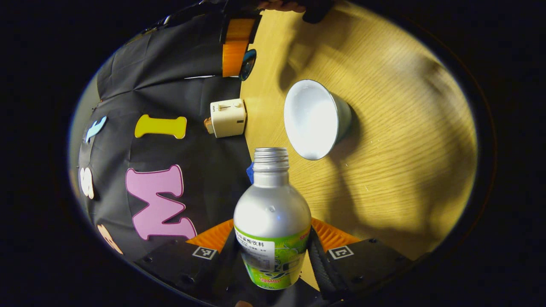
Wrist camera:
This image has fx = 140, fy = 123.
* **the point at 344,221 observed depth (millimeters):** 149
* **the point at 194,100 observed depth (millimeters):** 609
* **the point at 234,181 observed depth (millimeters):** 597
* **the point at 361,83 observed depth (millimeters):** 89
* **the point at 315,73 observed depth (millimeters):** 144
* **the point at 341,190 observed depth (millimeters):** 153
